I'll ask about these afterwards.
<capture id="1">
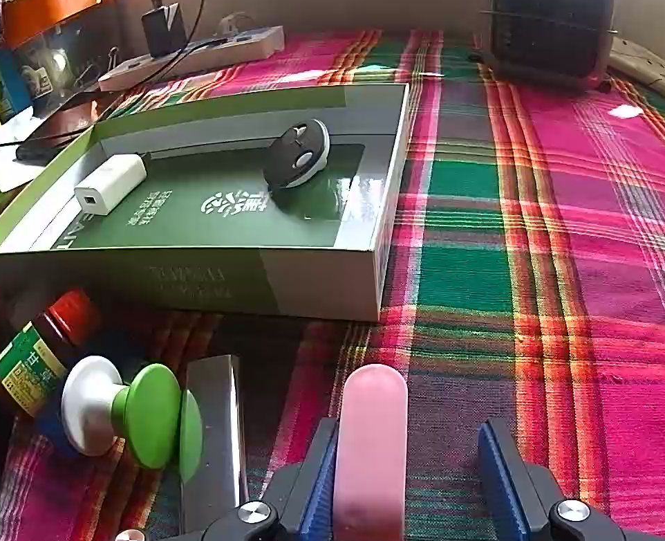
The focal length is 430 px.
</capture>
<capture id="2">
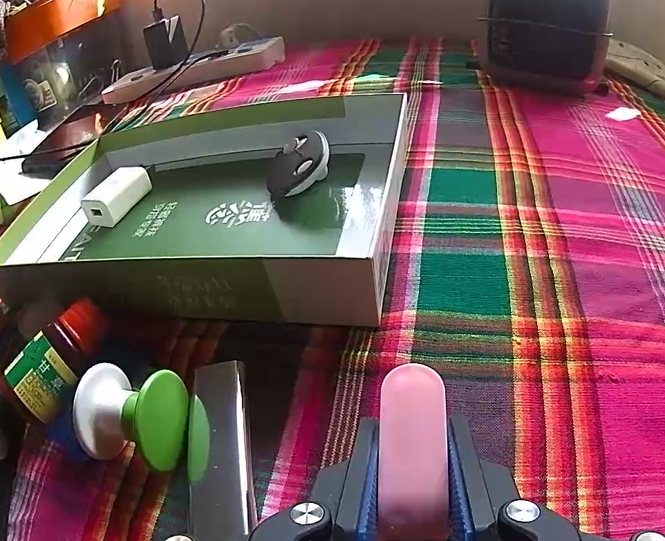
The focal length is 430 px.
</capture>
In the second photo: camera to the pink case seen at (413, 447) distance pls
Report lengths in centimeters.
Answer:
9.8 cm
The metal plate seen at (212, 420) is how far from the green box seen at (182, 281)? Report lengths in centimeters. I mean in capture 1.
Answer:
5.7 cm
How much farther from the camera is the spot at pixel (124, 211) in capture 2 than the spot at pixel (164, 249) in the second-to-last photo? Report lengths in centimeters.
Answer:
10.5 cm
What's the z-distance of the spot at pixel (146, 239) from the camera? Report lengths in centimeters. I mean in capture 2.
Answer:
22.8 cm
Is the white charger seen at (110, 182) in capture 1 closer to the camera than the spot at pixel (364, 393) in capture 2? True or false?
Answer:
False
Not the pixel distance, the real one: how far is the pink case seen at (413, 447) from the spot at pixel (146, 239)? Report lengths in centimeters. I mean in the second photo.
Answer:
19.3 cm
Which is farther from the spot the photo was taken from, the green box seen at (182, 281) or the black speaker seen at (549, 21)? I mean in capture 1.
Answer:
The black speaker
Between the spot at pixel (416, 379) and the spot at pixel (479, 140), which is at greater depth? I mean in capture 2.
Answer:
The spot at pixel (479, 140)
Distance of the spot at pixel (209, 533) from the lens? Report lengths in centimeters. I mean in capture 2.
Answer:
10.2 cm
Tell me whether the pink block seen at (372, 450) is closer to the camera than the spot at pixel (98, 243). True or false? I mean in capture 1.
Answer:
True
